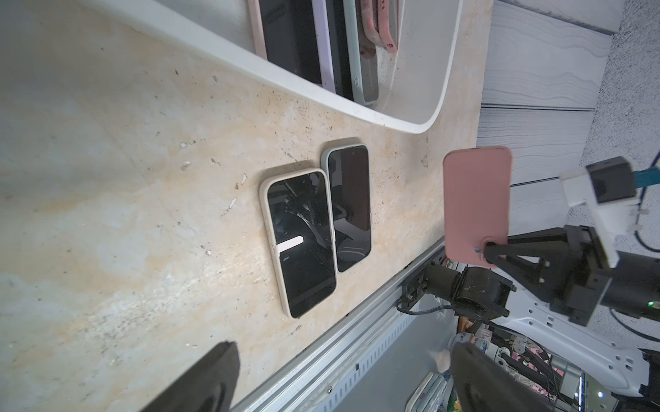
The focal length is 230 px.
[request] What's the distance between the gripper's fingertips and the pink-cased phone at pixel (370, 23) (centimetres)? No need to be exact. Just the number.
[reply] 25
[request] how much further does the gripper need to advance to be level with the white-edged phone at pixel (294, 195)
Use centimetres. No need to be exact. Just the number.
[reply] 15
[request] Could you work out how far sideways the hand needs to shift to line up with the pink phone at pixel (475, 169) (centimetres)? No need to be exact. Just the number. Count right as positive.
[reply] 17
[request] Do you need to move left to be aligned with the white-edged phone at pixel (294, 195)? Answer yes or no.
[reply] yes
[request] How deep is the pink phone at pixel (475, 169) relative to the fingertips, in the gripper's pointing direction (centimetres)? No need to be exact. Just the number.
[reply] 21
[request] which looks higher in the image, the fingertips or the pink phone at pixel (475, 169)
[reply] the pink phone at pixel (475, 169)
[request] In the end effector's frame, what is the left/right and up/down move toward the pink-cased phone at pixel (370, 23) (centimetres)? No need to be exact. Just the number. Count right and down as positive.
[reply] 3, -14
